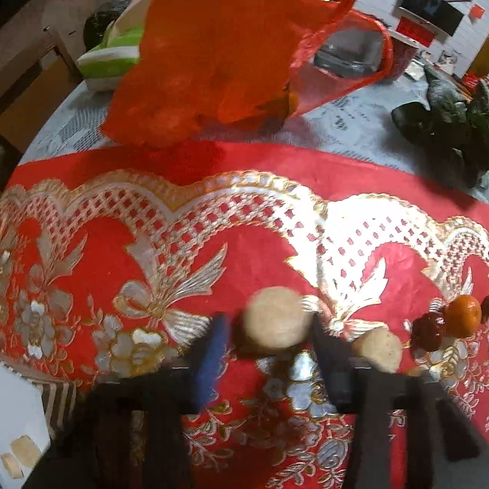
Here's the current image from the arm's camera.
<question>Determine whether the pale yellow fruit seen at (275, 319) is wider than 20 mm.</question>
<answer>Yes</answer>
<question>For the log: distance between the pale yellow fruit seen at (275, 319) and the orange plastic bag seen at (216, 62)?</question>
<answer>14.0 cm</answer>
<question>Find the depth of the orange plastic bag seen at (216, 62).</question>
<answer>9.3 cm</answer>
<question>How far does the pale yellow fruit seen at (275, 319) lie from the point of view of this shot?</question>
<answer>11.0 cm</answer>
